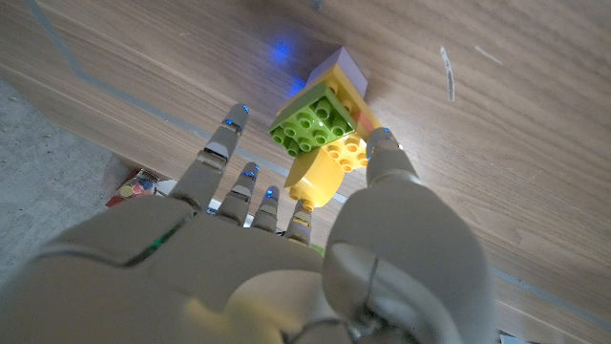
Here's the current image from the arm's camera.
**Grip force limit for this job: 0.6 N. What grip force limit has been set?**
The grip force limit is 0.6 N.

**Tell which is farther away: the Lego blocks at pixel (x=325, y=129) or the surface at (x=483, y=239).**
The surface at (x=483, y=239) is the more distant one.

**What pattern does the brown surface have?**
Streaky wood grain

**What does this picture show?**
A grey robotic hand reaches toward a cluster of green, yellow and purple toy building blocks on a wooden surface.

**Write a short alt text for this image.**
Robot hand beside colourful toy bricks on a wood-grain surface.

